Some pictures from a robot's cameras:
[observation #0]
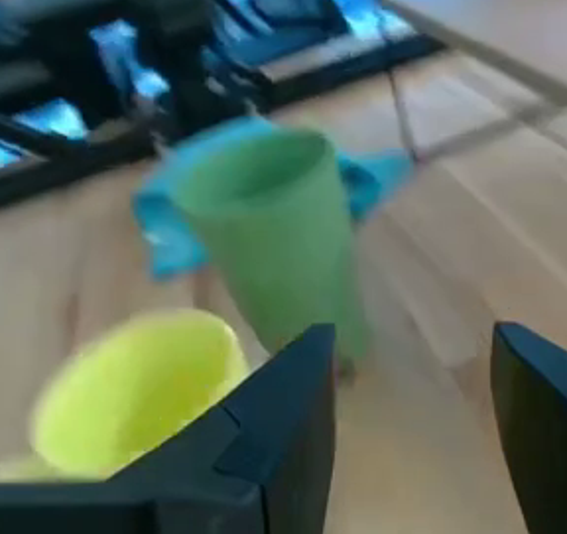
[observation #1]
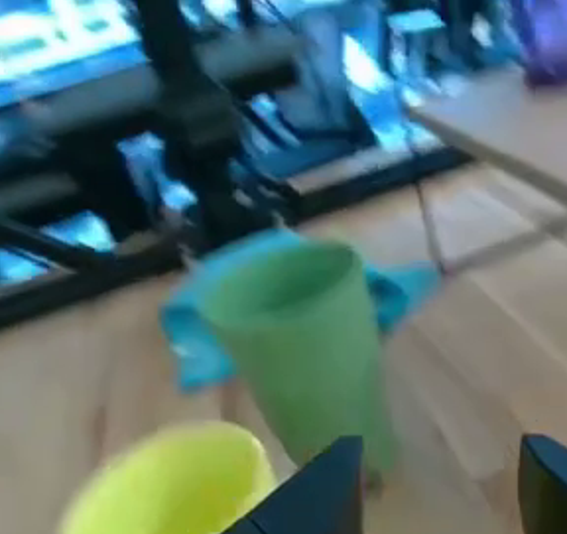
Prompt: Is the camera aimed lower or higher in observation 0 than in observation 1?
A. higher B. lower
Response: B

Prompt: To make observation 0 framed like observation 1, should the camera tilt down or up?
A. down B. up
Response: B

